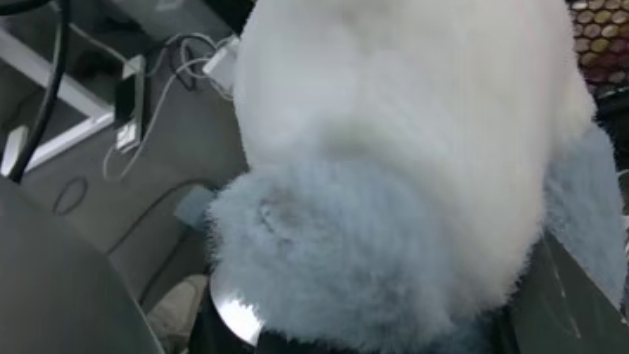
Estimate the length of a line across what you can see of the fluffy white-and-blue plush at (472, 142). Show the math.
Actual span ≈ 4.9 cm
Opposite edges: (233, 97), (615, 169)
Apparent span = √((615 - 233)² + (169 - 97)²) = 389 px
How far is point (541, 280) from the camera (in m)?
0.07
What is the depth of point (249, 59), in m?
0.08
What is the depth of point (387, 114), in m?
0.07
